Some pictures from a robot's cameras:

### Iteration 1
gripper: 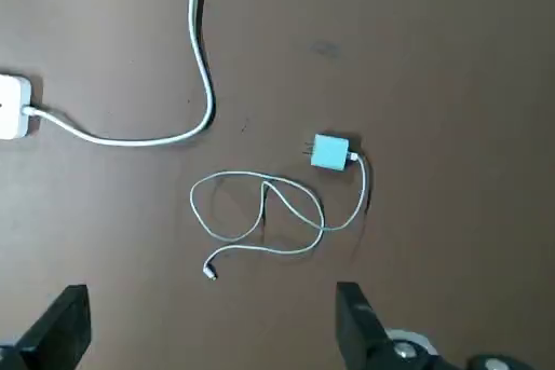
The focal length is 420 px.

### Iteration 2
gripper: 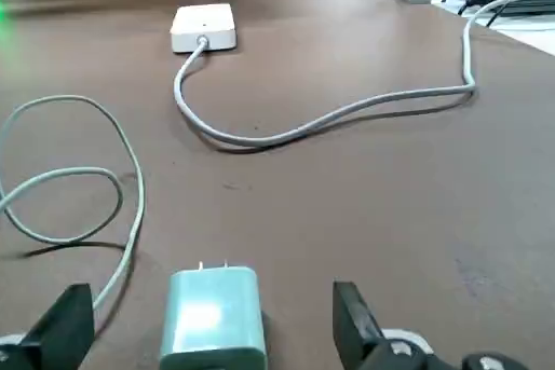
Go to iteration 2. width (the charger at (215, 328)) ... 4.0 cm
